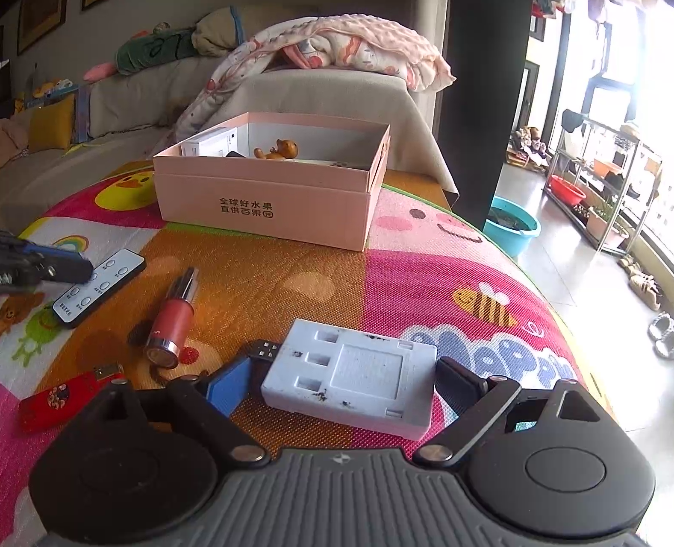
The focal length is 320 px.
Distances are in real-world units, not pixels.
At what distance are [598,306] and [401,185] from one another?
1314mm

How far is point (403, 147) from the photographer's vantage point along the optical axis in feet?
1.34

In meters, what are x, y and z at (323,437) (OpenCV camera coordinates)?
(-0.006, 0.069, 0.122)

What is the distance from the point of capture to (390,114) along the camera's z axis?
38.7cm

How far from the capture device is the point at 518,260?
4.178ft

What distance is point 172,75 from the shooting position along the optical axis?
896mm

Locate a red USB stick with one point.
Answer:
(60,400)

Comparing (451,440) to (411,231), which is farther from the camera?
(411,231)

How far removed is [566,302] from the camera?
42.46 inches

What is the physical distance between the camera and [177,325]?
157mm

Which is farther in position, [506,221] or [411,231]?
[506,221]

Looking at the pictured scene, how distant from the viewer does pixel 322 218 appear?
0.24 m

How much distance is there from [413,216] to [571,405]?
254 mm

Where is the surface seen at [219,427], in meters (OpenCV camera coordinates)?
(-0.027, 0.035, 0.064)

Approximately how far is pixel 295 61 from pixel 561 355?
1.616 feet

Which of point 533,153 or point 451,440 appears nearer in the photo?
point 451,440

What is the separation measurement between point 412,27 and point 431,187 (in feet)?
1.59

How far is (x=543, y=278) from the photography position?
1187 millimetres
